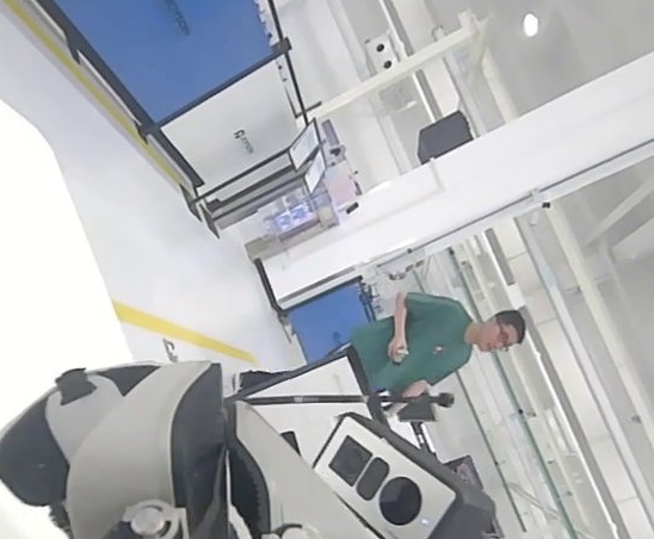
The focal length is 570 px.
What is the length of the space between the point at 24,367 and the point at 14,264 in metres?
0.10

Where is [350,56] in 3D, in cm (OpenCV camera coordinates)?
(14.7, -180.1, 545.7)

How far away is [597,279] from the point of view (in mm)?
5013

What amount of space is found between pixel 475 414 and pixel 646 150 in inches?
103.13

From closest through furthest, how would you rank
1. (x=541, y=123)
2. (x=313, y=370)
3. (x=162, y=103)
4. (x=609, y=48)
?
1. (x=313, y=370)
2. (x=162, y=103)
3. (x=541, y=123)
4. (x=609, y=48)

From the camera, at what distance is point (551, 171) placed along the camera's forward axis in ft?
11.90

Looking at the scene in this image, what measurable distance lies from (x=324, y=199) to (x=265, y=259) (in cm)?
58.5

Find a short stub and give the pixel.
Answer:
(349,396)

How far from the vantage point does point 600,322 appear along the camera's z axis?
4859mm

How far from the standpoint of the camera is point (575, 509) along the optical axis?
492.5 cm

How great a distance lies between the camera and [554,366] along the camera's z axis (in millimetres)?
5173

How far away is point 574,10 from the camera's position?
15.031 feet

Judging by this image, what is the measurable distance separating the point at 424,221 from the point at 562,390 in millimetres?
2330

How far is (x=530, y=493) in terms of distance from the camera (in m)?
5.03

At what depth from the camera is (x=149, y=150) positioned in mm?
3094

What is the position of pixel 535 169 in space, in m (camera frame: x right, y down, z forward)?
(1.173, -0.528, 3.663)

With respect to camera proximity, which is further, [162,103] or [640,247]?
[640,247]

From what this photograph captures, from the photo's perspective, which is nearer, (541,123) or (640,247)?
(541,123)
